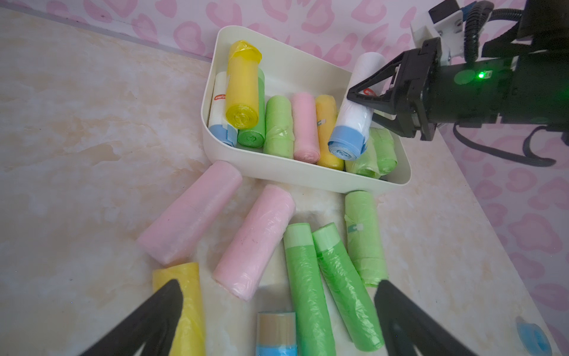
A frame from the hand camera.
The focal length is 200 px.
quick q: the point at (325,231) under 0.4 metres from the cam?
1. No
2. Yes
2.
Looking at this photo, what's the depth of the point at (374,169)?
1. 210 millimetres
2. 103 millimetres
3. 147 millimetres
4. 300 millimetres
4.
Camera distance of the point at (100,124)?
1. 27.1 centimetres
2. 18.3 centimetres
1.
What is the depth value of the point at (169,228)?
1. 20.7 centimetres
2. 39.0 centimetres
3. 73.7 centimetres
1.
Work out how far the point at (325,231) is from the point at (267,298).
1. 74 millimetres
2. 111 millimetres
2.
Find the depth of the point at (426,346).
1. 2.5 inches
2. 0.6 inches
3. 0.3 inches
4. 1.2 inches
1.
